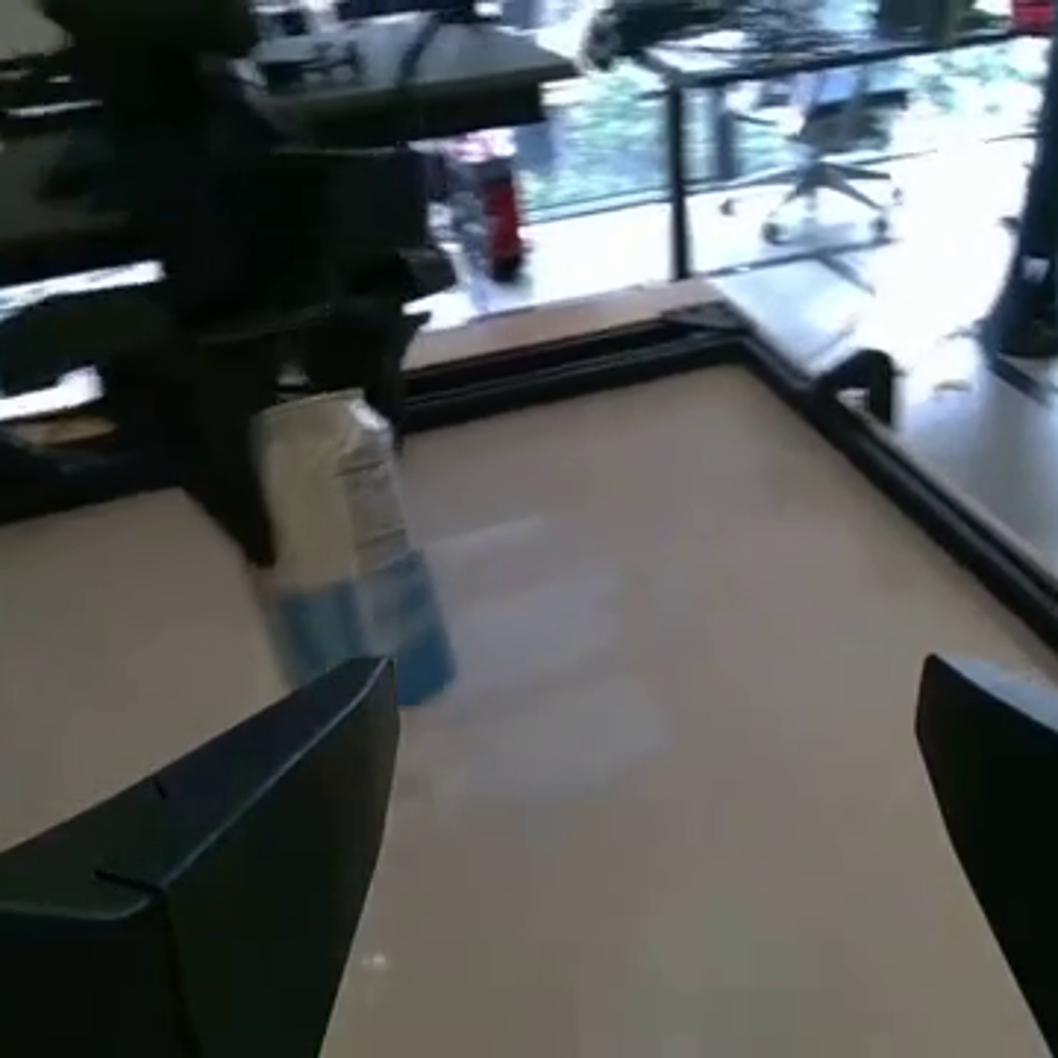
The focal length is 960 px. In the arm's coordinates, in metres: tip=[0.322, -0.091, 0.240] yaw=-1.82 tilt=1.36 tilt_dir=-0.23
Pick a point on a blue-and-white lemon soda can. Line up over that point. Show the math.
Blue-and-white lemon soda can: at (336, 468)
Going straight down, the gripper lands: below the image
Gap right in the image ≈ -0.099 m
Gap up in the image ≈ 0.202 m
Image right, in the arm's axes = (cos(yaw), sin(yaw)) = (cos(-1.82), sin(-1.82)) = (-0.247, -0.969)
Image up, in the arm's axes = (-sin(yaw), cos(yaw)) = (0.969, -0.247)
Move = gap right × image right + gap up × image up = -0.099 × (-0.247, -0.969) + 0.202 × (0.969, -0.247) = (0.220, 0.046) m
New position = tip + move = (0.322, -0.091) + (0.220, 0.046) = (0.542, -0.045) m
Distance to move = √(0.220² + 0.046²) = 0.225 m
Lined up already (within 0.02 m)? 0.225 ≥ 0.02, so no
